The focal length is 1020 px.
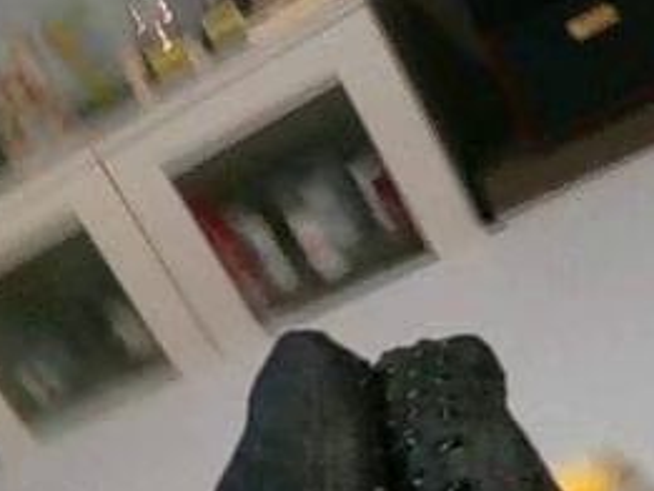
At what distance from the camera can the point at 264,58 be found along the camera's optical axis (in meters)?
1.085

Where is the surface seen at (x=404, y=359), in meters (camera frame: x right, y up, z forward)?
(0.007, -0.011, 0.096)

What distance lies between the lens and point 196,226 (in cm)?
117.0

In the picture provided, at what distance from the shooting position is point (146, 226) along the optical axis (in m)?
1.181

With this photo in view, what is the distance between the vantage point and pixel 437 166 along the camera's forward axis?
3.577ft

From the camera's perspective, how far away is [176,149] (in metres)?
1.140

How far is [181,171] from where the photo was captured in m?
1.154

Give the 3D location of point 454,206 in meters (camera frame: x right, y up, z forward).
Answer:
(0.138, 0.041, 1.102)

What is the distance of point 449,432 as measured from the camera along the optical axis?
79 mm

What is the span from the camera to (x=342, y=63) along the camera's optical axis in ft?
3.512

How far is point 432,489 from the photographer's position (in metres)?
0.073
